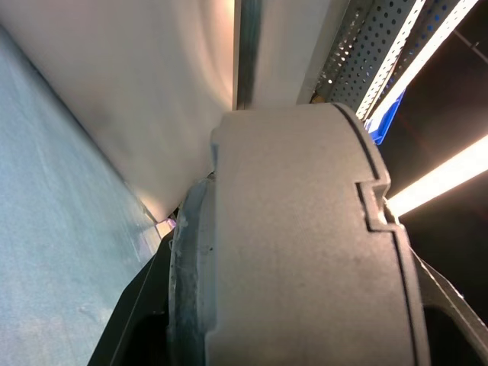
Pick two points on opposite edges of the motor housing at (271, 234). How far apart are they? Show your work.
Actual size ~ 5.2 cm
Opposite edges: (174, 234), (406, 234)
Apparent size = 406 - 174 = 232 px
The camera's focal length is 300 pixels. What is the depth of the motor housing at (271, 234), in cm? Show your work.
Distance from the camera = focal length * actual size / apparent size = 300 * 5.2 / 232 = 6.7 cm
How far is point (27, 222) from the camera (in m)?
0.28
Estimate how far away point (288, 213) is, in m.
0.06
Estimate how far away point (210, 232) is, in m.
0.07
